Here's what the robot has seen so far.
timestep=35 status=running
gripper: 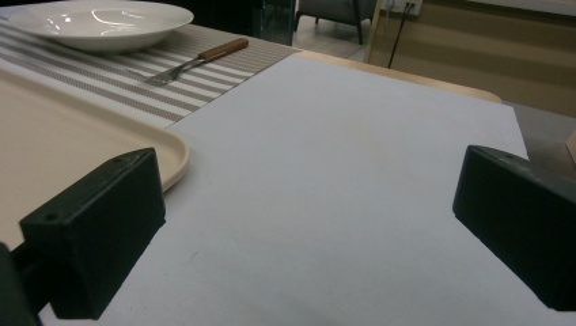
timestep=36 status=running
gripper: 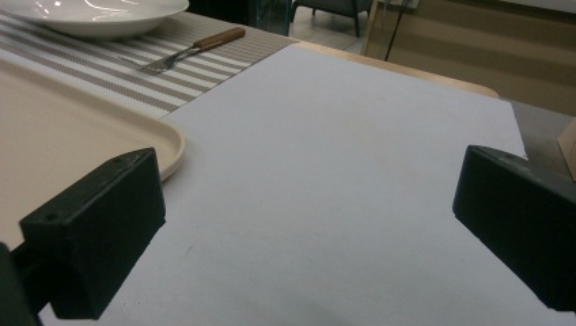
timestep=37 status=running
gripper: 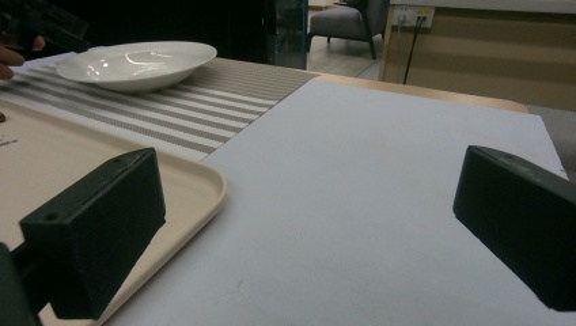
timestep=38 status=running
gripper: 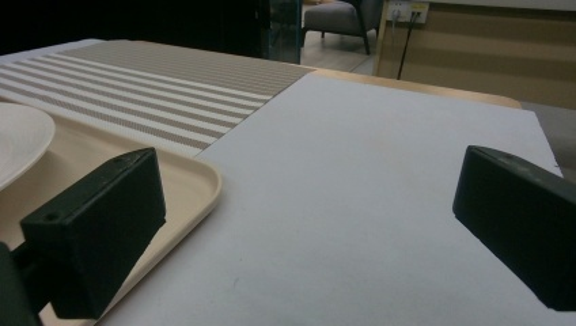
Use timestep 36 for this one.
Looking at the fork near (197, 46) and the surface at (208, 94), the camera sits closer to the surface at (208, 94).
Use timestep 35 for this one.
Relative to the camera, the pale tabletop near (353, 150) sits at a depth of 243 mm.
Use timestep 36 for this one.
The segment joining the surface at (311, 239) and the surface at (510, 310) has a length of 98 mm.
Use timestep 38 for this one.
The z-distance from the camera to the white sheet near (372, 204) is 208 mm.
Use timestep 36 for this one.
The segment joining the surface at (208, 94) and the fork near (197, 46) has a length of 117 mm.
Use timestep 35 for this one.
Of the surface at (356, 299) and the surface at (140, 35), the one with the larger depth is the surface at (140, 35).
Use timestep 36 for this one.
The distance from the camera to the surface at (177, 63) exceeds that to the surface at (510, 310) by 196 mm.
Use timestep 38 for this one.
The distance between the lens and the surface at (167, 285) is 157 mm.
